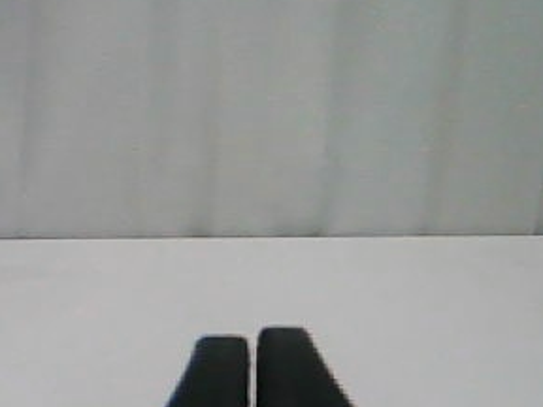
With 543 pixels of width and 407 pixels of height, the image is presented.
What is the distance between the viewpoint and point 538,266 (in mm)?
664

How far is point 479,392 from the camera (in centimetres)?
52.1

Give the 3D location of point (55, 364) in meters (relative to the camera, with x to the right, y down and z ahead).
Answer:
(-0.123, 0.092, 0.535)

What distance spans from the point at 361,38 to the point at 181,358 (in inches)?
9.70

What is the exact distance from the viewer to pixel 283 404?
9.7cm

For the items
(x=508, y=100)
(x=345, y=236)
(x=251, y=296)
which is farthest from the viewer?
(x=345, y=236)

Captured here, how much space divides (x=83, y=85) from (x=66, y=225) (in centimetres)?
11.0

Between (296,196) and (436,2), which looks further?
(296,196)

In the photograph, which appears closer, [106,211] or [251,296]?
[251,296]

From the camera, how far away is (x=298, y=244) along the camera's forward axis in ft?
2.244

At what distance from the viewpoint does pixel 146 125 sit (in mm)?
642

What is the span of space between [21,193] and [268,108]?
18.6 centimetres

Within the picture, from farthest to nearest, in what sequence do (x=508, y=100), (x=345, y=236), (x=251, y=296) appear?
(x=345, y=236), (x=508, y=100), (x=251, y=296)

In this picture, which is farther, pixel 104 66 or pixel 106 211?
pixel 106 211

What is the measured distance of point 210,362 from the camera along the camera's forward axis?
4.21 inches

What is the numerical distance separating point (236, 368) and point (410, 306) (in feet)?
1.681

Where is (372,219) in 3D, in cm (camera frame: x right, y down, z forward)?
(7.6, 1.2, 69.7)

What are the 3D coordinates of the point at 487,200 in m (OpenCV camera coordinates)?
(0.162, -0.002, 0.695)

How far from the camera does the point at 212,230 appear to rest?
2.257 feet

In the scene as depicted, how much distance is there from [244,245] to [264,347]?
22.35 inches

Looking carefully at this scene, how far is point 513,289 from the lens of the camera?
634mm

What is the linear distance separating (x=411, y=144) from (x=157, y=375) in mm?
258

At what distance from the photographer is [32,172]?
0.651 meters
